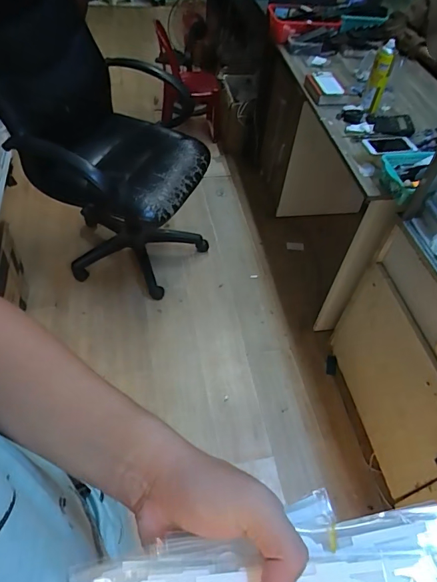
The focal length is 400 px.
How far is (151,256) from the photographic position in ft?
5.976

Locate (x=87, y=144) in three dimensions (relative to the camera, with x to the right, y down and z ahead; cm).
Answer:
(-49.3, -55.1, 151.4)

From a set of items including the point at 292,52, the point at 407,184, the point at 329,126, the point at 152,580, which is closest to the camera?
the point at 152,580

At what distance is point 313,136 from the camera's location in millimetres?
1741

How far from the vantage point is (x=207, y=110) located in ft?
7.603

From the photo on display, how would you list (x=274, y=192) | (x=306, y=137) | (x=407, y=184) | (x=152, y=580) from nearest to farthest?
(x=152, y=580) → (x=407, y=184) → (x=306, y=137) → (x=274, y=192)

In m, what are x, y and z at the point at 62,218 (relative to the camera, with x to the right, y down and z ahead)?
(-0.718, -0.337, 1.853)

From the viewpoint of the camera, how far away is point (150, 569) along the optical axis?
0.239 metres

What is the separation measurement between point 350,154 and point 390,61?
30.7 cm

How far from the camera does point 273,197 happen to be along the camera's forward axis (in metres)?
2.023

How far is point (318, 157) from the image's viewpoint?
183.1 cm

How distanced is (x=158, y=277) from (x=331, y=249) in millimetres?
806

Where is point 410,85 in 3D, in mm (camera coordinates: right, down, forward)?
(684, -731, 1429)

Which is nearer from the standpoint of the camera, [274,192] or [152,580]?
[152,580]

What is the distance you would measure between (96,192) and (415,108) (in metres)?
1.142

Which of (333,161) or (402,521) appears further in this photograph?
(333,161)

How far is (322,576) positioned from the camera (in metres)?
0.233

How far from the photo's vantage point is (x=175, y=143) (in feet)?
5.125

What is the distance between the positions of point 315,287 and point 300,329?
21.1 centimetres

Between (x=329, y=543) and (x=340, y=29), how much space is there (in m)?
1.785

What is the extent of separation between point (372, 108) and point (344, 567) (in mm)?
1391

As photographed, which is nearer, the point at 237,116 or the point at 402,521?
the point at 402,521

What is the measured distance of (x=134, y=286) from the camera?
1.761 metres
